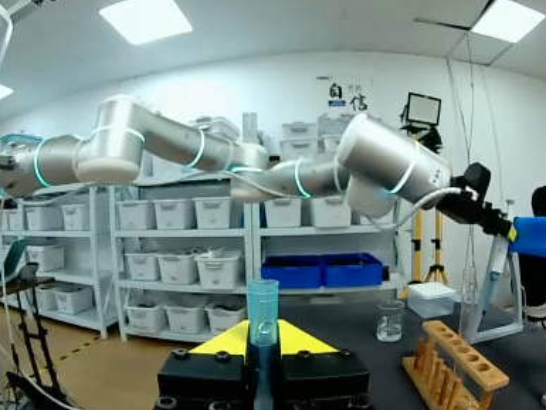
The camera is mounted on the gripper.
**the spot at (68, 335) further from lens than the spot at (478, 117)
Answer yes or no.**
no

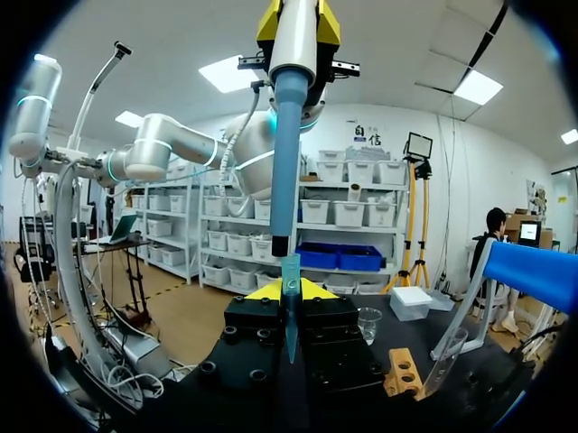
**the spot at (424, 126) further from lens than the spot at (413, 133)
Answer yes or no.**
yes

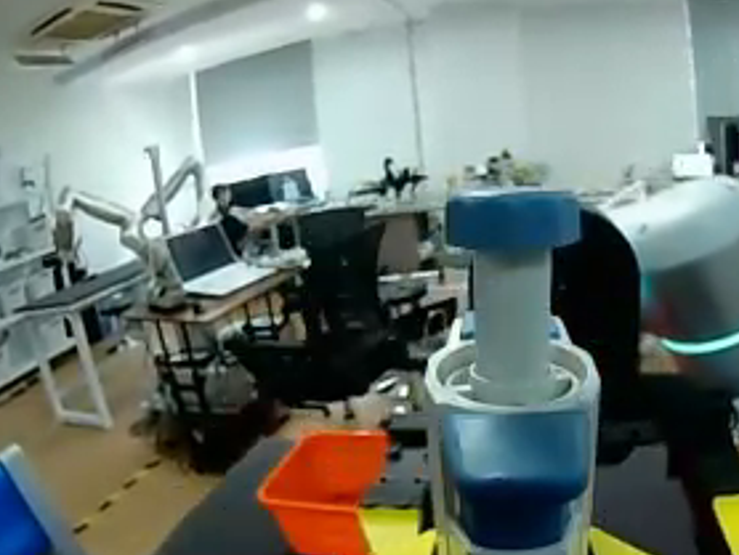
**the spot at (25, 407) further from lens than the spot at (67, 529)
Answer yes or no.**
yes

